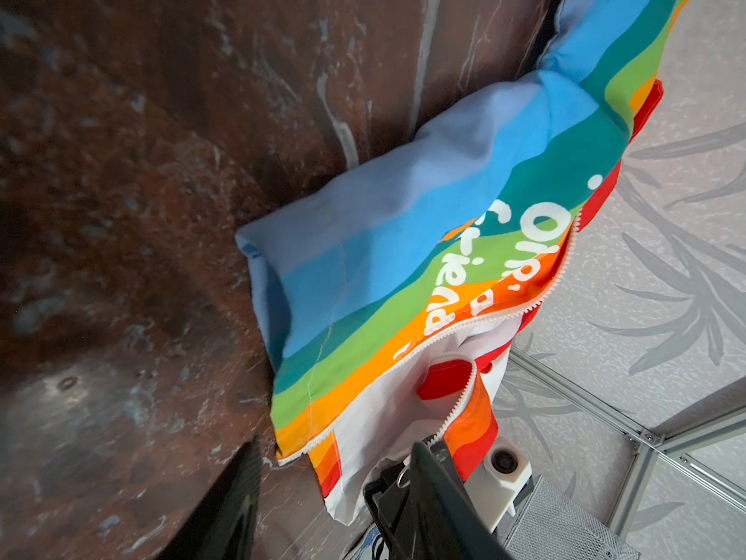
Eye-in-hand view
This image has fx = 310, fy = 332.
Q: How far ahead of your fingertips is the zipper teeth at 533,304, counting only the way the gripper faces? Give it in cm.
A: About 12.2 cm along the axis.
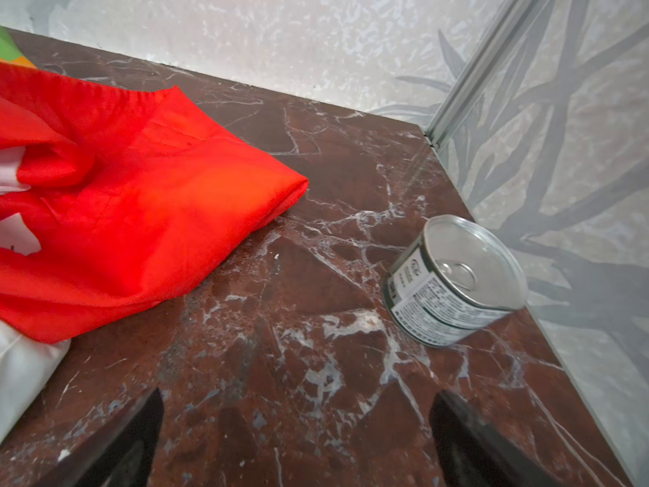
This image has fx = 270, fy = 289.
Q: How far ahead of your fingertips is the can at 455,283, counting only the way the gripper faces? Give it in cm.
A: About 8.1 cm along the axis.
